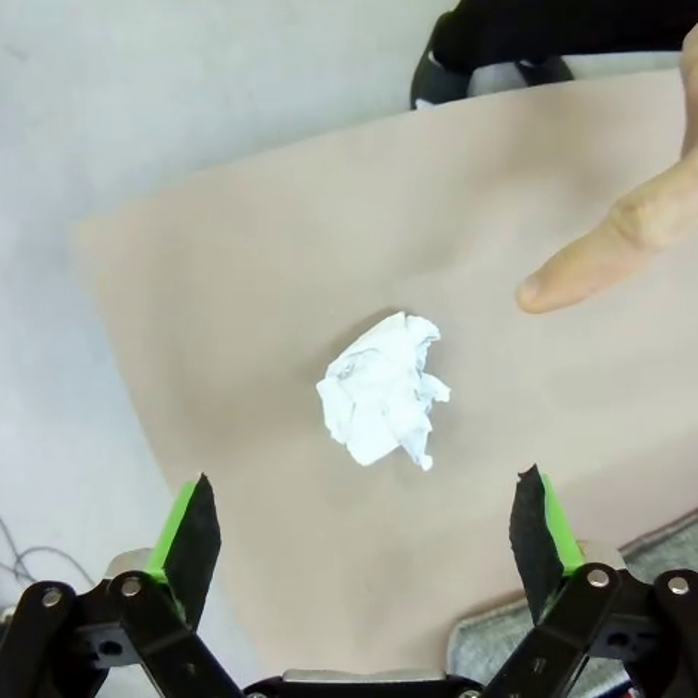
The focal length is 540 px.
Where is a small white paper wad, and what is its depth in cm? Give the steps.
Position in the image: (386, 390)
Opposite edges: (363, 465), (404, 311)
Apparent size = sqrt((404 - 363)^2 + (465 - 311)^2) = 159 px
Real size ≈ 6.7 cm
Distance = focal length * real size / apparent size = 540 * 6.7 / 159 = 22.8 cm
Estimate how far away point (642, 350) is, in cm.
25.9
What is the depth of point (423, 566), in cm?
27.7
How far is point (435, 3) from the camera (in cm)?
100.8
